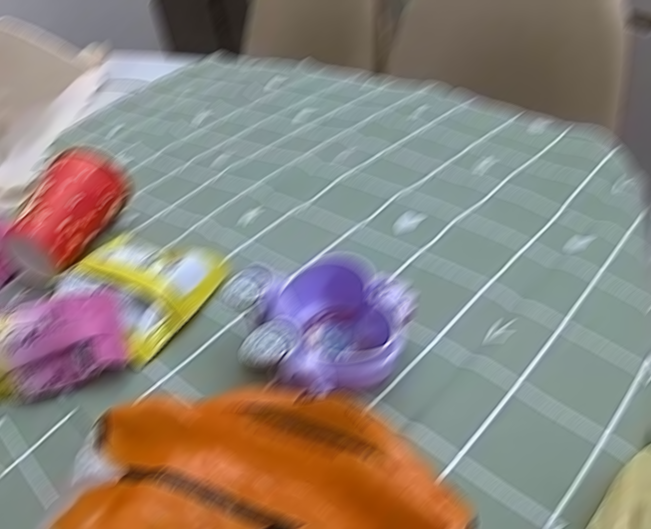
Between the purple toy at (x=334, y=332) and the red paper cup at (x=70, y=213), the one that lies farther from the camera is the red paper cup.
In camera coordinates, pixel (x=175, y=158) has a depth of 47.4 cm.
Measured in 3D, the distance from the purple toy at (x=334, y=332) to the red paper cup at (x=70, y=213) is 21.8 cm.
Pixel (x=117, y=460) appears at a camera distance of 18.5 cm.
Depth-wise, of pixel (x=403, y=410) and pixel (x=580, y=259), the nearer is pixel (x=403, y=410).
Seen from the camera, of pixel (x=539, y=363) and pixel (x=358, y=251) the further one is pixel (x=358, y=251).
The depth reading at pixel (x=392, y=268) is 30.9 cm.
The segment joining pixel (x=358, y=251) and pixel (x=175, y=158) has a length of 22.7 cm.
